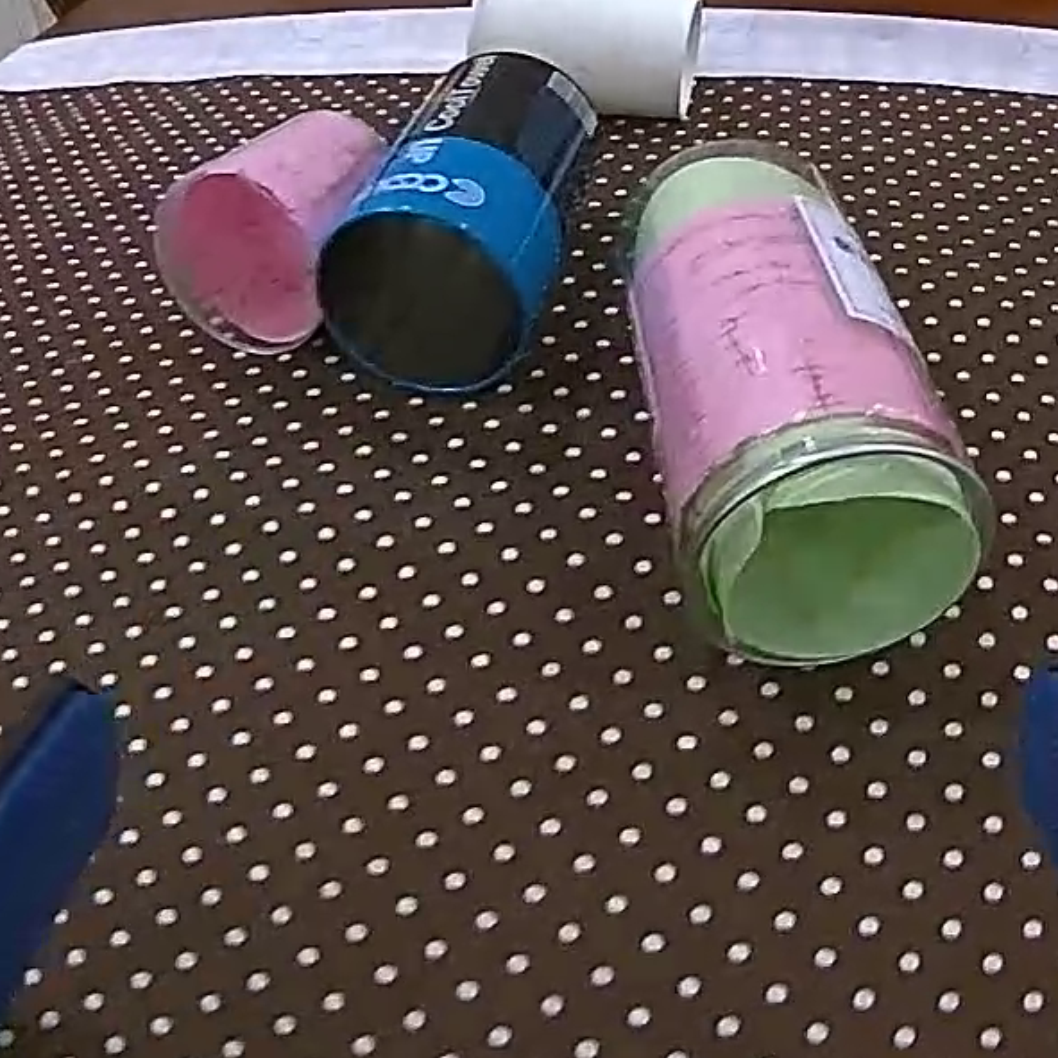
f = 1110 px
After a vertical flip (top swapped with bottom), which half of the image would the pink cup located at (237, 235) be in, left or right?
Left.

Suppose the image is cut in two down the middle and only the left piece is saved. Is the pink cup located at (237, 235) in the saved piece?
Yes.

